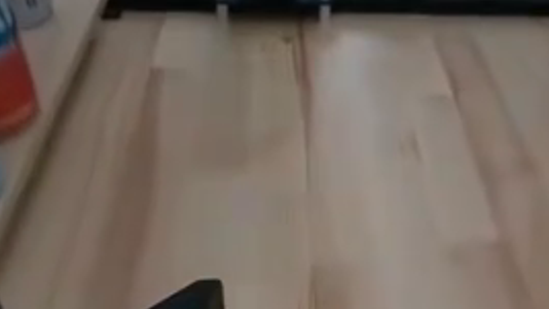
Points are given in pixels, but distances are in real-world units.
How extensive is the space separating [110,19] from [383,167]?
35.5 centimetres

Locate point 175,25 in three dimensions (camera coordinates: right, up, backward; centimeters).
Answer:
(-9.7, 13.0, -71.1)

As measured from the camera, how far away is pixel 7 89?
462 mm

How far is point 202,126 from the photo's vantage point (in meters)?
0.568

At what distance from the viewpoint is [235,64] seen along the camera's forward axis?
649mm

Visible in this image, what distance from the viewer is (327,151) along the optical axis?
53.8cm

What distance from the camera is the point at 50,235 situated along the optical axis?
0.468 meters

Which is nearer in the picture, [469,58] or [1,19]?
[1,19]

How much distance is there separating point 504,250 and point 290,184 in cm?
16.5

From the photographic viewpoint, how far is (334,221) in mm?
470

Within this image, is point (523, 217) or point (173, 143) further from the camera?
point (173, 143)

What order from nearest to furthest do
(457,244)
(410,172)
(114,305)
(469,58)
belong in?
1. (114,305)
2. (457,244)
3. (410,172)
4. (469,58)

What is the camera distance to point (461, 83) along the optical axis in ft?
2.028

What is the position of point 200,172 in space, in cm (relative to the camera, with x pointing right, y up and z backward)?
(-5.4, -1.4, -52.0)

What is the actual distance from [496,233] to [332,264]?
122mm

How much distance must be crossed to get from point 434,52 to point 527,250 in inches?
11.10

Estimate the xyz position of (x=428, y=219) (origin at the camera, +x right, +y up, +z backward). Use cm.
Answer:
(11.2, -4.7, -46.9)

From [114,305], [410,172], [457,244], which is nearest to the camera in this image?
[114,305]

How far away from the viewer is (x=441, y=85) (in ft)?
2.019

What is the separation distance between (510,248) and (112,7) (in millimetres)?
495

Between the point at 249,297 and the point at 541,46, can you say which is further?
the point at 541,46

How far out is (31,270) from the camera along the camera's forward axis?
0.443m

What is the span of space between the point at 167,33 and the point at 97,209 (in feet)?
0.863
